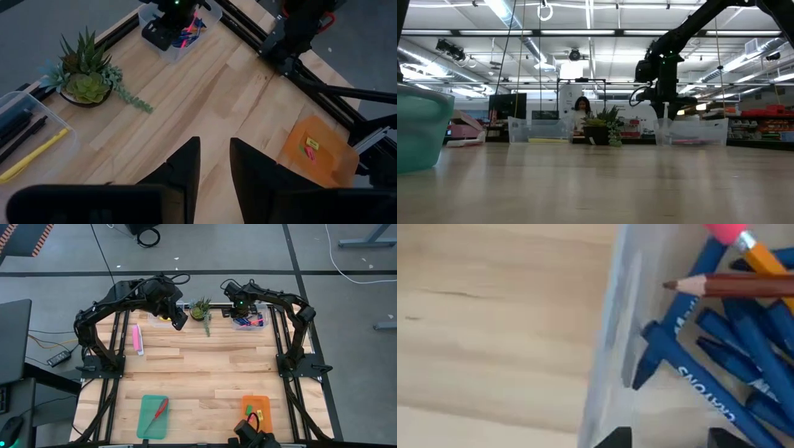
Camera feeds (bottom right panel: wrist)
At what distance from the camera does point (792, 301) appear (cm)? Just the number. 13.2
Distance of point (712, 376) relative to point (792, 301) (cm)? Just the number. 4.0
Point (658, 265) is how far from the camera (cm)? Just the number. 15.4
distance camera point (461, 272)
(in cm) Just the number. 17.0
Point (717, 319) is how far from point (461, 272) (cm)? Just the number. 10.6
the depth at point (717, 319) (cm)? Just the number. 14.7
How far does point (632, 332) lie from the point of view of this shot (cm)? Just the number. 15.9
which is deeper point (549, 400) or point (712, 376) point (549, 400)
